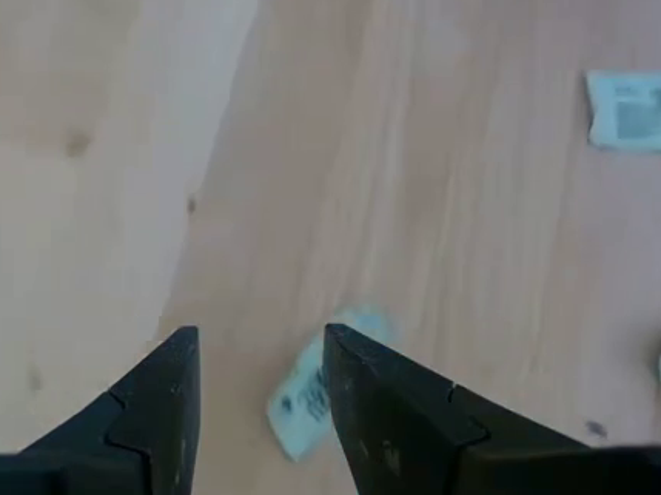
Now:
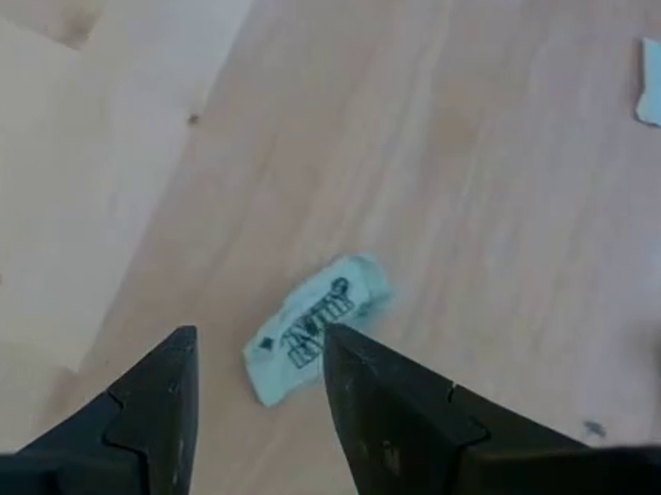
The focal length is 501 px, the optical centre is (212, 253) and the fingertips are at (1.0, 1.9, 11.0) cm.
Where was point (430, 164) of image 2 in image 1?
[410, 212]
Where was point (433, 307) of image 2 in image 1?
[434, 341]
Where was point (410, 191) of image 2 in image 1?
[397, 239]
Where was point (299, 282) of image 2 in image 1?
[308, 339]
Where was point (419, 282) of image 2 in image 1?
[418, 321]
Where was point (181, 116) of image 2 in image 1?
[181, 205]
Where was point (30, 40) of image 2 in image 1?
[39, 158]
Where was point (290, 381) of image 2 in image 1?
[311, 434]
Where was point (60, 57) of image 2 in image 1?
[67, 170]
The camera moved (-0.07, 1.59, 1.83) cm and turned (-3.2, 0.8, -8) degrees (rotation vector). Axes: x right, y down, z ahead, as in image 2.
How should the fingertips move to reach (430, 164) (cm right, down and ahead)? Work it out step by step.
Match in image 1: (410, 212)
Lens distortion: small
With the camera's turn undone = (410, 212) rotated by (3.2, -0.8, 8) degrees = (409, 212)
Disparity in y = 212 - 164 = 48 px
Pixels from centre = 212 - 253 = -41 px
Depth = (focal length * move down - pixels from centre * move ahead) / disparity = (501 * 1.59 - (-41) * 1.83) / 48 = (796.59 - (-75.03)) / 48 = 871.62 / 48 = 18.2 cm
Right of the camera = (x - centre x) * depth / focal length = (430 - 212) * 18.2 / 501 = 7.9 cm
Down from the camera = (y - centre y) * depth / focal length = (164 - 253) * 18.2 / 501 = -3.2 cm
From the fingertips = (right, down, depth) - fingertips = (7.9, -3.2, 18.2) - (1.0, 1.9, 11.0) = (6.9, -5.1, 7.2) cm
Would closing now pinch that exact spot? no
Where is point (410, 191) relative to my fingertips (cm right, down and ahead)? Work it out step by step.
Match in image 1: (397, 239)
Lens distortion: small
With the camera's turn undone = (397, 239) rotated by (3.2, -0.8, 8) degrees = (392, 237)
Disparity in y = 237 - 191 = 46 px
Pixels from centre = 237 - 253 = -16 px
Depth = (focal length * move down - pixels from centre * move ahead) / disparity = (501 * 1.59 - (-16) * 1.83) / 46 = (796.59 - (-29.28)) / 46 = 825.87 / 46 = 18.0 cm
Right of the camera = (x - centre x) * depth / focal length = (410 - 212) * 18.0 / 501 = 7.1 cm
Down from the camera = (y - centre y) * depth / focal length = (191 - 253) * 18.0 / 501 = -2.2 cm
From the fingertips = (right, down, depth) - fingertips = (7.1, -2.2, 18.0) - (1.0, 1.9, 11.0) = (6.1, -4.1, 7.0) cm
Would closing now pinch that exact spot? no
